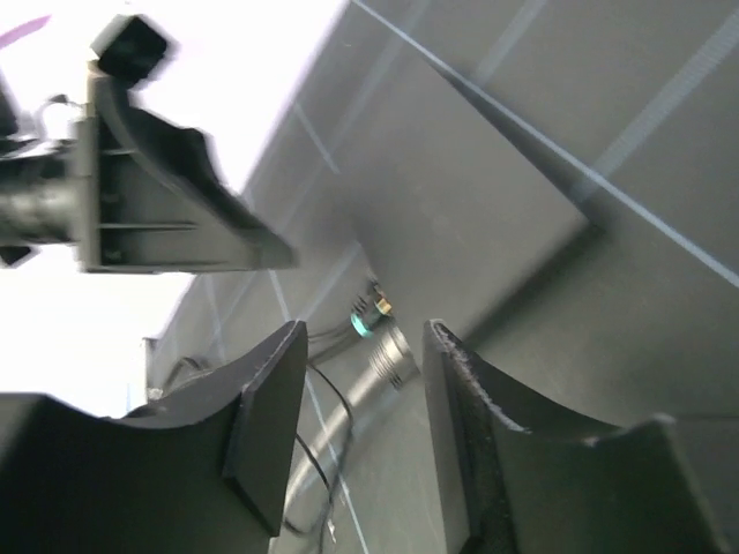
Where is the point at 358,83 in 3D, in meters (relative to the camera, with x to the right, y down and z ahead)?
(-0.010, -0.155, 0.363)

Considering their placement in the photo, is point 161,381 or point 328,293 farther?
point 161,381

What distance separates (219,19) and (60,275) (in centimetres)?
36.5

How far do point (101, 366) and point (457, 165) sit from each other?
0.67 metres

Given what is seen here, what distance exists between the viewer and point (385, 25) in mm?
353

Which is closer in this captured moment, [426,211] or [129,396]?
[426,211]

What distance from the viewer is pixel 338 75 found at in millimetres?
392

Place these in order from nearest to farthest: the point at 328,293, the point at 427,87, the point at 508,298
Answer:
the point at 508,298 → the point at 427,87 → the point at 328,293

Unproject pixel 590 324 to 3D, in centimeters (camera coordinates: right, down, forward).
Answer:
(8.8, 2.0, 18.1)

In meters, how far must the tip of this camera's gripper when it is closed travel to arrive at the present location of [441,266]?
0.08

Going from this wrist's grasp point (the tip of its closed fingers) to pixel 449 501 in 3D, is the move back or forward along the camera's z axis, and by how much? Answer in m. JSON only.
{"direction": "back", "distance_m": 0.053}

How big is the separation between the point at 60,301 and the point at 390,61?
0.52 metres

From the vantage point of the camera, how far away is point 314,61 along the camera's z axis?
1.429ft

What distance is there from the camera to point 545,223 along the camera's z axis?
178mm

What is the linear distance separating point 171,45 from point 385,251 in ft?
0.62

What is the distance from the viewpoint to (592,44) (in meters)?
0.21

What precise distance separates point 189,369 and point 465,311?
0.39 m

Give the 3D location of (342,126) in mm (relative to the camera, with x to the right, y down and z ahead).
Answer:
(-23, -122, 367)

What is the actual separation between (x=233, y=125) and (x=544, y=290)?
41.5 centimetres

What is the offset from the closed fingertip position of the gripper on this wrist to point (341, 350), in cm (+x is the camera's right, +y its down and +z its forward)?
(-1.7, 3.1, 15.1)

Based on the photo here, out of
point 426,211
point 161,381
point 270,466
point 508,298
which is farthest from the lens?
point 161,381

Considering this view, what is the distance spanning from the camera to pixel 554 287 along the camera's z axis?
0.20 metres

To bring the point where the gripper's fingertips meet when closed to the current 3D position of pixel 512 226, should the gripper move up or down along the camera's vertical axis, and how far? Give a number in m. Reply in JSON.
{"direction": "up", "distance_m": 0.039}

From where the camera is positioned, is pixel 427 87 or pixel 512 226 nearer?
pixel 512 226

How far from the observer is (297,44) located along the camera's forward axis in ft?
1.52

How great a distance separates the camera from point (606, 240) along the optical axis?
0.18m

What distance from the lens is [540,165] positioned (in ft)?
0.71
